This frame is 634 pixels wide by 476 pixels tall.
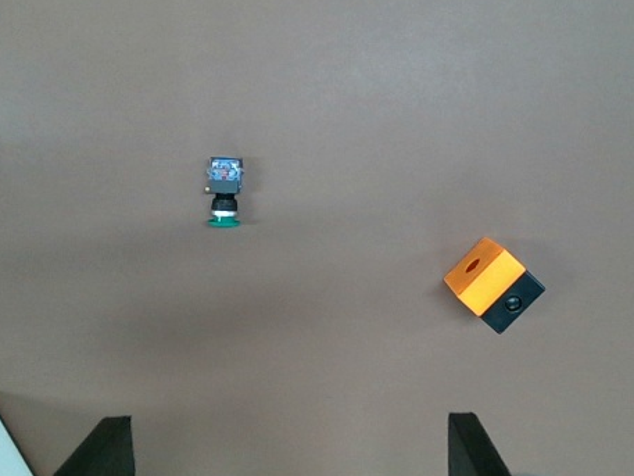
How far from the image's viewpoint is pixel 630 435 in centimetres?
68.5

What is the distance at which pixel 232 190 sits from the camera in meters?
0.60

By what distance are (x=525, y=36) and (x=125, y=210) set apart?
0.50 m

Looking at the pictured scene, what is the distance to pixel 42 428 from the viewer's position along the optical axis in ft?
2.28

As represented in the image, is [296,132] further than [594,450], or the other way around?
[594,450]

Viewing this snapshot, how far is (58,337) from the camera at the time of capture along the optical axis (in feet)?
2.20

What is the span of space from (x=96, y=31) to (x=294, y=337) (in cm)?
42.2

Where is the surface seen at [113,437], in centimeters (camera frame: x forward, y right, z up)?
(14.1, -5.3, -5.2)

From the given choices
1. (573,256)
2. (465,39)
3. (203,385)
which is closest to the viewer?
(465,39)

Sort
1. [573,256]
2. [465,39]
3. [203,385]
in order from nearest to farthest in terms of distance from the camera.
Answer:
[465,39], [573,256], [203,385]

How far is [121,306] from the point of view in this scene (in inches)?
26.00

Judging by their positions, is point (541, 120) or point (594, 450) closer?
point (541, 120)

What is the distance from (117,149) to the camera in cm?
62.3

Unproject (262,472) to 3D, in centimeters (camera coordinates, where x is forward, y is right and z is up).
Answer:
(70.3, -7.0, -30.5)

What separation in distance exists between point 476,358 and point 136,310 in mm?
424

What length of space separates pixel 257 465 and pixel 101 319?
0.27m

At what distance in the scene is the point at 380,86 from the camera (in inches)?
23.77

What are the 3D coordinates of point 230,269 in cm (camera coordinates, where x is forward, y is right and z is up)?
(64.9, -10.3, -3.8)

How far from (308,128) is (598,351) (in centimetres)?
45.2

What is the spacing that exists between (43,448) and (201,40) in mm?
552

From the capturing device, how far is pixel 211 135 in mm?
618

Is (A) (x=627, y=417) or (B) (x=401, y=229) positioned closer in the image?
(B) (x=401, y=229)

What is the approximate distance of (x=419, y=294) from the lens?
2.138ft
